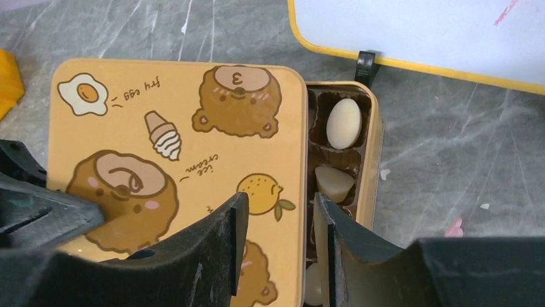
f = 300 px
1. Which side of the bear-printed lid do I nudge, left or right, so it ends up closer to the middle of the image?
left
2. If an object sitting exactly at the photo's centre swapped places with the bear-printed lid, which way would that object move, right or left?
left
